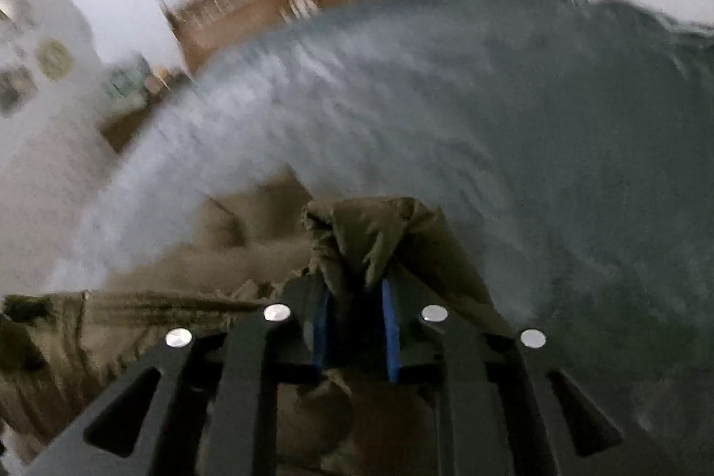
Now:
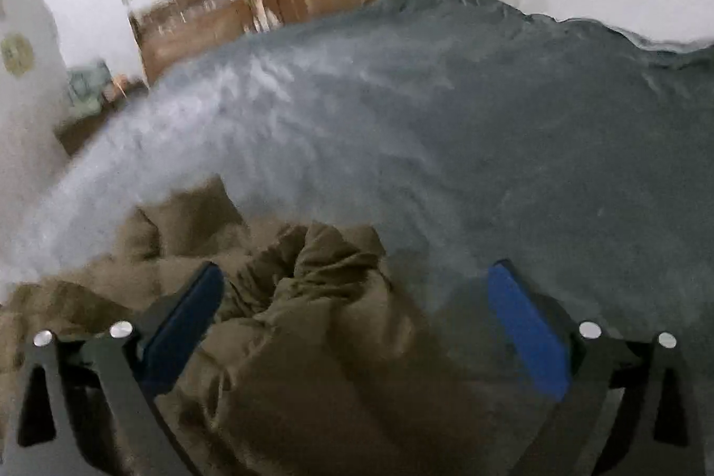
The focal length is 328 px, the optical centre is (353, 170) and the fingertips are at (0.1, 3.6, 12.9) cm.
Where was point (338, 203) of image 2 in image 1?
[401, 186]
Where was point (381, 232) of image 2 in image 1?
[442, 210]
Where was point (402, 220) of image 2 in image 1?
[459, 199]
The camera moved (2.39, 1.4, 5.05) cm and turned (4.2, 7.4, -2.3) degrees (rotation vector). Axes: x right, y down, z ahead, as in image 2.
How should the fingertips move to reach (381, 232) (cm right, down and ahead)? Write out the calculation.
Match in image 1: (442, 210)
Lens distortion: too large to triangulate
Depth ≈ 32.9 cm
Right of the camera = (x - centre x) × depth / focal length = (381 - 353) × 32.9 / 328 = 2.8 cm
Down from the camera = (y - centre y) × depth / focal length = (232 - 170) × 32.9 / 328 = 6.2 cm
From the fingertips = (right, down, depth) - fingertips = (2.8, 6.2, 32.9) - (0.1, 3.6, 12.9) = (2.7, 2.6, 20.0) cm
Between the fingers? no
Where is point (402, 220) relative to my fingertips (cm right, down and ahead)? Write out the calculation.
Match in image 1: (459, 199)
Lens distortion: too large to triangulate
Depth ≈ 33.6 cm
Right of the camera = (x - centre x) × depth / focal length = (402 - 353) × 33.6 / 328 = 5.0 cm
Down from the camera = (y - centre y) × depth / focal length = (220 - 170) × 33.6 / 328 = 5.1 cm
From the fingertips = (right, down, depth) - fingertips = (5.0, 5.1, 33.6) - (0.1, 3.6, 12.9) = (4.9, 1.5, 20.7) cm
Between the fingers? no
